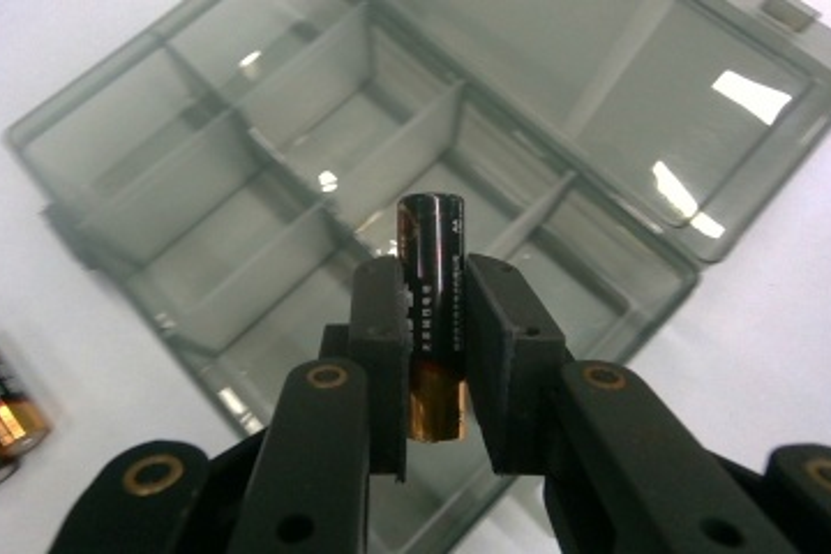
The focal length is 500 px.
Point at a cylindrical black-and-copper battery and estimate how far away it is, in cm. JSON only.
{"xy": [430, 213], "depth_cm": 10.1}
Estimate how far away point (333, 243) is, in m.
0.188
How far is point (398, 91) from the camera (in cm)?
21.5
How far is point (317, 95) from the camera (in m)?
0.198
